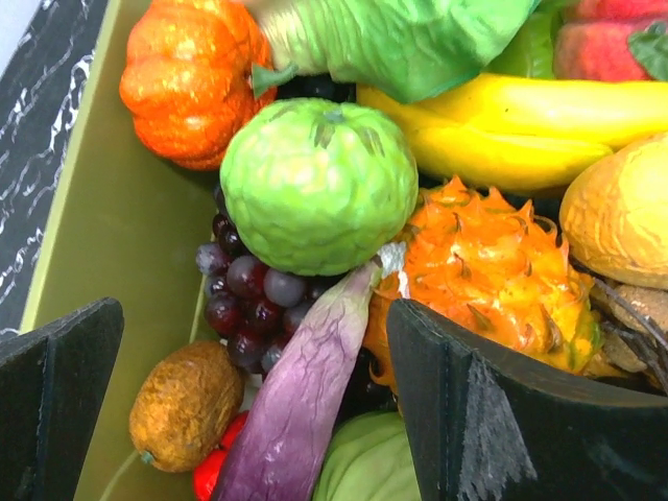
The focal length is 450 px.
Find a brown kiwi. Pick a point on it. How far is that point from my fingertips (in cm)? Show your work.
Where the fingertips would meet: at (253, 307), depth ≈ 14.9 cm
Brown kiwi: at (184, 401), depth ≈ 21.1 cm
Ahead = object depth − fingertip depth = 21.1 − 14.9 = 6.2 cm
Right of the fingertips ≈ -3.6 cm
Down from the fingertips ≈ 5.1 cm
Straight-line distance = √(ahead² + right² + down²) = √(6.2² + (-3.6)² + 5.1²) = 8.8 cm
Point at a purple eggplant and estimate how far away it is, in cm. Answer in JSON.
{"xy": [305, 387], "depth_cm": 18.0}
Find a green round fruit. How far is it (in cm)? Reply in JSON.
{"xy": [318, 183], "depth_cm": 14.7}
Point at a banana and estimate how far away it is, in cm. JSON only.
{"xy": [524, 116], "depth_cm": 18.9}
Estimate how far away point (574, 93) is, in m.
0.184
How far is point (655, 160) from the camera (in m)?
0.151
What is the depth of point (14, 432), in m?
0.086
